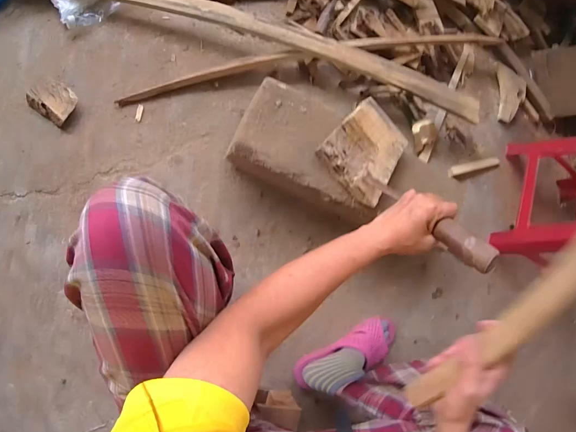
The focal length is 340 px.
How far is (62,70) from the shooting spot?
58.7 cm

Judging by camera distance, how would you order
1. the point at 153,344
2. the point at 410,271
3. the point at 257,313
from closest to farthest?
1. the point at 153,344
2. the point at 257,313
3. the point at 410,271

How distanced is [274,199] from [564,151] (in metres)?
0.78

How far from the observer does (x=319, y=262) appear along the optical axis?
1.218ft

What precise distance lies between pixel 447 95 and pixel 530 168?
34.2 cm

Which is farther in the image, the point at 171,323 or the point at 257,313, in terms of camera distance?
the point at 257,313

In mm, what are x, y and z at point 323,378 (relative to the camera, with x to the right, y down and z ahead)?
(61, 323, 609)

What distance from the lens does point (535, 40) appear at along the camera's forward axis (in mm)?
949

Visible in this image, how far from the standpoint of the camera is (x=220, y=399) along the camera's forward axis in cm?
21.6

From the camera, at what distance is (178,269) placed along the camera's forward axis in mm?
255

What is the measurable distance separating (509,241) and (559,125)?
72.9 centimetres

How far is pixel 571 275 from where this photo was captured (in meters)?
0.22

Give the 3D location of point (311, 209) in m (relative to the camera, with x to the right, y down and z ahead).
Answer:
(0.048, -0.014, 0.699)

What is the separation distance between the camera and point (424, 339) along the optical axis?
2.539 ft

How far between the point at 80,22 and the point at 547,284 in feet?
3.20

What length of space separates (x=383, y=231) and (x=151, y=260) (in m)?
0.29

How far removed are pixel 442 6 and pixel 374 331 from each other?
3.183ft

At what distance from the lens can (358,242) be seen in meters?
0.40

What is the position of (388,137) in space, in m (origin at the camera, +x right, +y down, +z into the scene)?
(0.175, -0.137, 0.561)

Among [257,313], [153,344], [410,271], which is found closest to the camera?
[153,344]

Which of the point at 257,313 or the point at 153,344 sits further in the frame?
the point at 257,313

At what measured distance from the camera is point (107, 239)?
0.712 ft

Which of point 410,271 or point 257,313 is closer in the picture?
point 257,313
